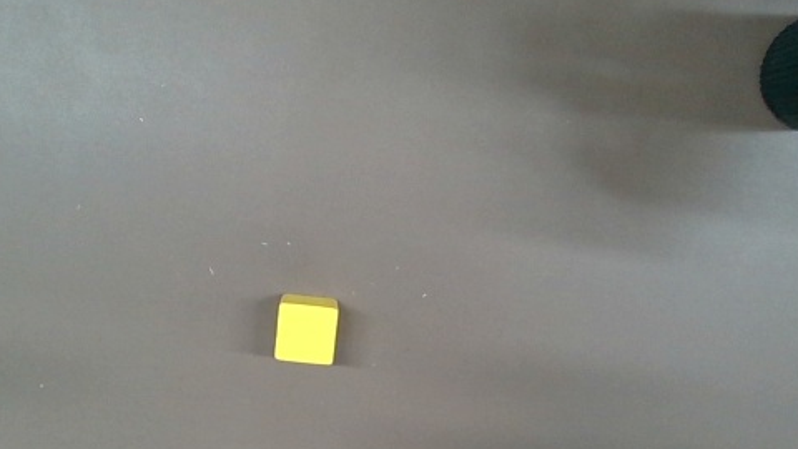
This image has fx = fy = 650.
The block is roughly 5.3 centimetres across.
